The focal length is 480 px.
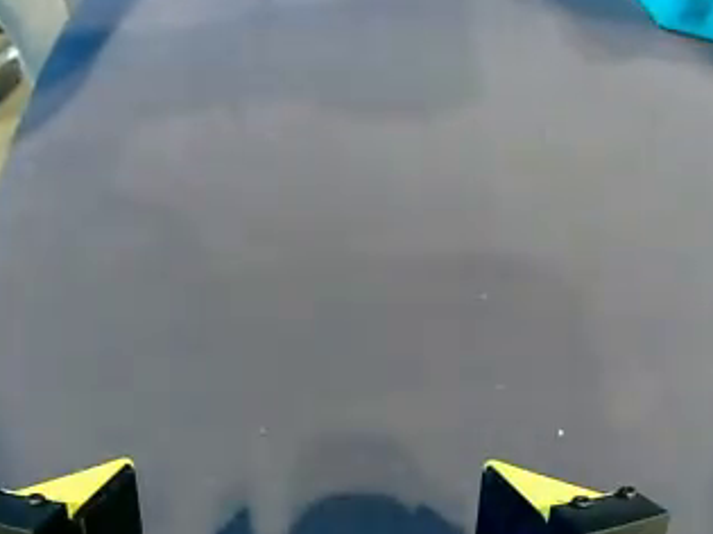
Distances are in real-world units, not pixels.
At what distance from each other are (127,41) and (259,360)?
0.341 meters

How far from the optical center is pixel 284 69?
34.9 centimetres

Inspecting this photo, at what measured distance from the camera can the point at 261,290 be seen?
26.9 cm

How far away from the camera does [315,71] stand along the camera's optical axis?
1.135ft

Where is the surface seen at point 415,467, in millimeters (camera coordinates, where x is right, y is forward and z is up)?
(32, 226, -101)

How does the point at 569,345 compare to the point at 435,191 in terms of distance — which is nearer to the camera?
the point at 569,345

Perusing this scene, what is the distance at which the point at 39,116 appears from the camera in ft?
1.140

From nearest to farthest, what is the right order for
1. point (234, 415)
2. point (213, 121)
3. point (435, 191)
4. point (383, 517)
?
point (383, 517) < point (234, 415) < point (435, 191) < point (213, 121)

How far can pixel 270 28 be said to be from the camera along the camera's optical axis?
374 millimetres

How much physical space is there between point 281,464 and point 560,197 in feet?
0.775

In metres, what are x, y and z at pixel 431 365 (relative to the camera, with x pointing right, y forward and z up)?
(0.040, 0.249, -0.052)

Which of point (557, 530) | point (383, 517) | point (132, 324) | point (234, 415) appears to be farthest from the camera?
point (132, 324)

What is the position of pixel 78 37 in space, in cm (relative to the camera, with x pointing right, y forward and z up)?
(-28.4, 39.7, 24.9)

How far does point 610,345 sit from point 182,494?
255 mm

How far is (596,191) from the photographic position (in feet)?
0.969

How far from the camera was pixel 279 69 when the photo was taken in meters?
0.349

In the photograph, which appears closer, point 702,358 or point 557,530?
point 557,530

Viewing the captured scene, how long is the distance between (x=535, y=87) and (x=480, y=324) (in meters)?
0.203

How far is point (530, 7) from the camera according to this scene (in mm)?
387

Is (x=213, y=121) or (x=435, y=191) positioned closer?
(x=435, y=191)

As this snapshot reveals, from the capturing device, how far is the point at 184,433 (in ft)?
0.768

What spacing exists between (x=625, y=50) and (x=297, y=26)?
0.996 ft

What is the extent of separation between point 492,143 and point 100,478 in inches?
11.88
